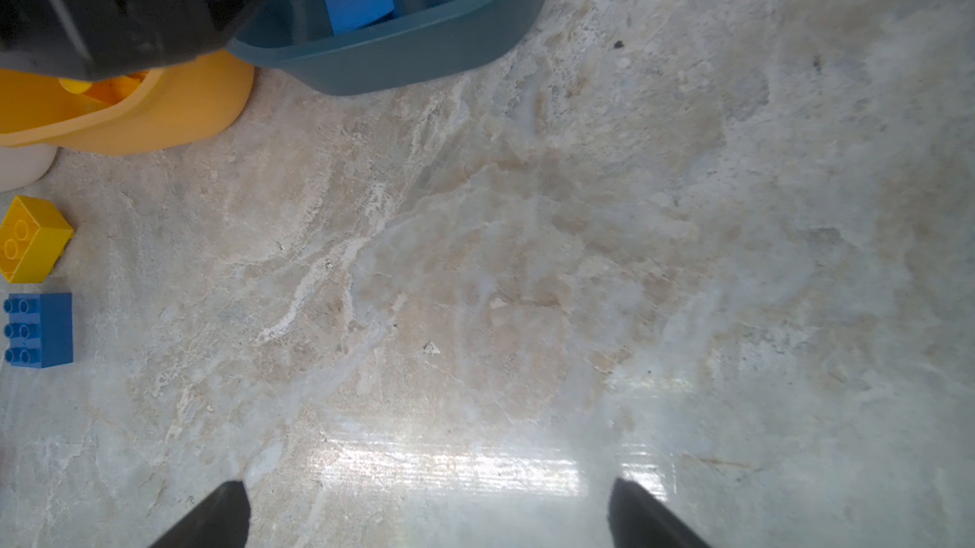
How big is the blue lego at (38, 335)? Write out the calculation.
Actual span ≈ 4.7 cm
Edges: (37, 294), (39, 367)
Span in the image = √((39 − 37)² + (367 − 294)²) = 73 px
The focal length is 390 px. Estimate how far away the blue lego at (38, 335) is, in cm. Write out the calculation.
Depth = focal length × actual span / span in the image = 390 × 4.7 / 73 = 25.1 cm
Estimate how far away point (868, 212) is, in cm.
15.8
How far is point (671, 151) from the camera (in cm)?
17.7
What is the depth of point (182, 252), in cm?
25.3
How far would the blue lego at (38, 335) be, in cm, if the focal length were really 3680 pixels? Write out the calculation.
Depth = focal length × actual span / span in the image = 3680 × 4.7 / 73 = 236.9 cm
